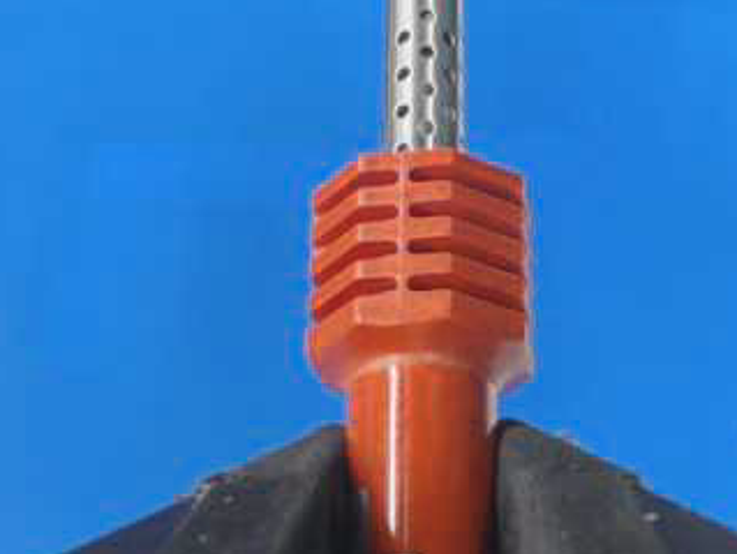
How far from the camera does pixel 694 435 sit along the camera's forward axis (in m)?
0.347

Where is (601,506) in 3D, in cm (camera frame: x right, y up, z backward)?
(1.8, -1.8, -11.5)

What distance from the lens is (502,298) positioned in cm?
15.4

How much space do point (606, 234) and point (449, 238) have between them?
0.234 m

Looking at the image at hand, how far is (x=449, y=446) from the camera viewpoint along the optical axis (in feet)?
0.484

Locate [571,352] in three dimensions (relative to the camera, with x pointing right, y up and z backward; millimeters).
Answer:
(50, -18, -365)

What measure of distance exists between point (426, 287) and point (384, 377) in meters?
0.010

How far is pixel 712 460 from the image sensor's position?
0.342 metres

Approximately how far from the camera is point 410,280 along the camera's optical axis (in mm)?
152

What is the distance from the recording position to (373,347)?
151mm

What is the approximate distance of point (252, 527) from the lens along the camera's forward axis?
112 millimetres

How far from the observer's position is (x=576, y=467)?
12.9 centimetres

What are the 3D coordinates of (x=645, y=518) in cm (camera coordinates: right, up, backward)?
(2.1, -1.8, -11.2)

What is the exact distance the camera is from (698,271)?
1.215 ft
